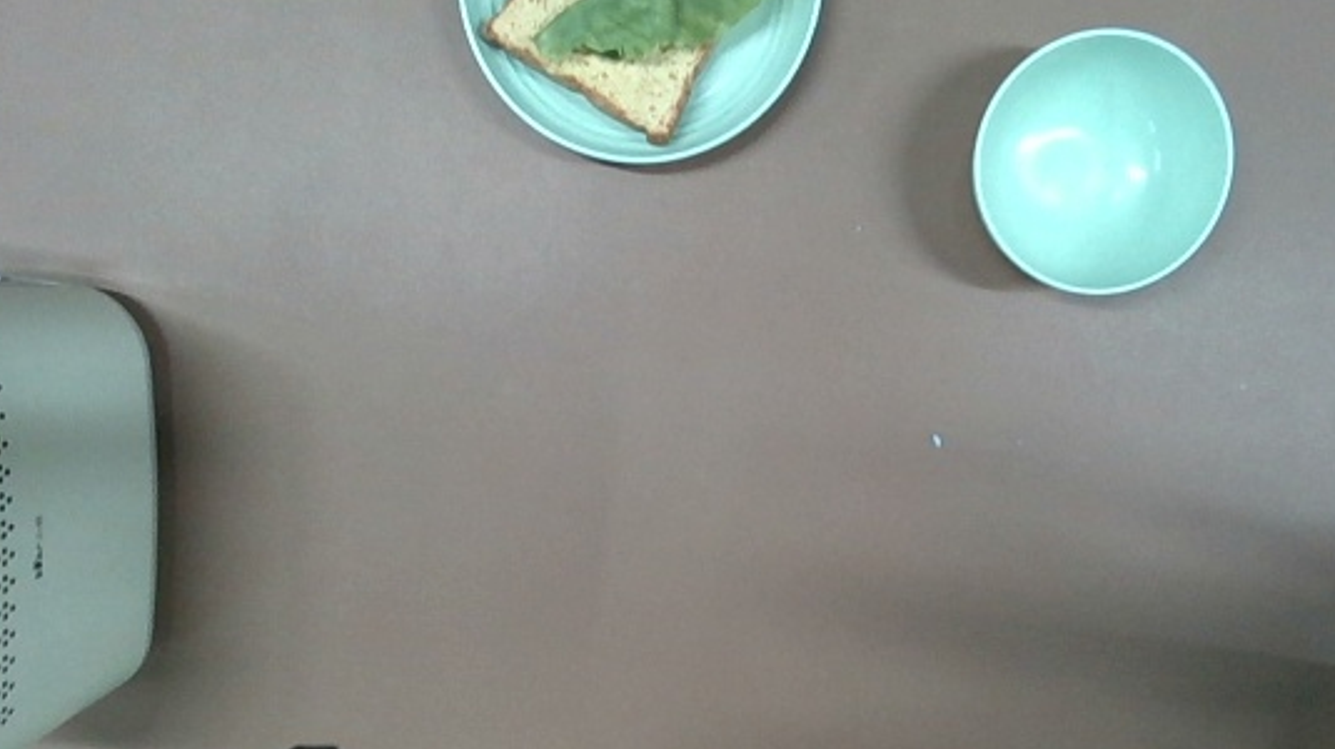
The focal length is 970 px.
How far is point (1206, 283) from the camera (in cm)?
56.1
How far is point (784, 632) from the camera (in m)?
0.60
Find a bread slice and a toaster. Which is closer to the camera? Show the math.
Bread slice: at (645, 93), depth ≈ 53.1 cm
Toaster: at (18, 388), depth ≈ 45.7 cm
Comparison: 45.7 < 53.1
Closer to the camera: toaster
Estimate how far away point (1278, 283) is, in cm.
56.0
